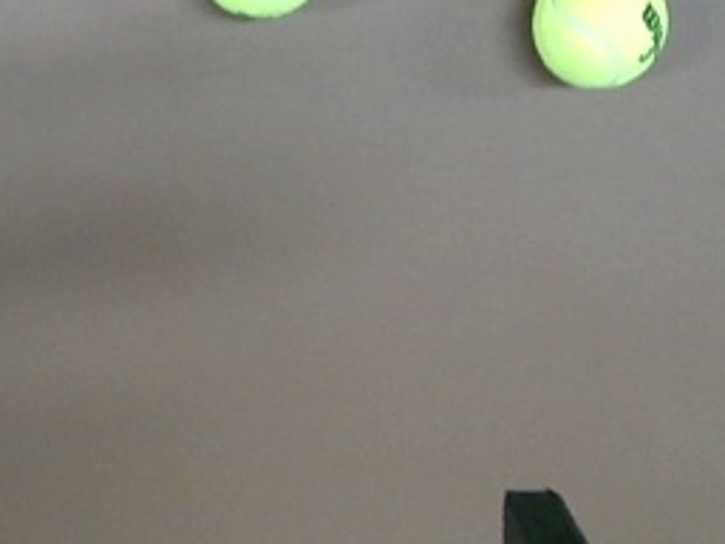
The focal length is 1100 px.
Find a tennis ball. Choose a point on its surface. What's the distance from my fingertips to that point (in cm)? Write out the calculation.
Where the fingertips would meet: at (181, 511), depth ≈ 16.4 cm
Tennis ball: at (601, 9), depth ≈ 54.4 cm
Ahead = object depth - fingertip depth = 54.4 - 16.4 = 38.0 cm
Right of the fingertips ≈ 18.4 cm
Down from the fingertips ≈ -11.1 cm
Total distance = sqrt(ahead^2 + right^2 + down^2) = sqrt(38.0^2 + 18.4^2 + (-11.1)^2) = 43.7 cm
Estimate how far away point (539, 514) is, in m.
0.138
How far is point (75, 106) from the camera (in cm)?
61.7
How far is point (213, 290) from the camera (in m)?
0.638
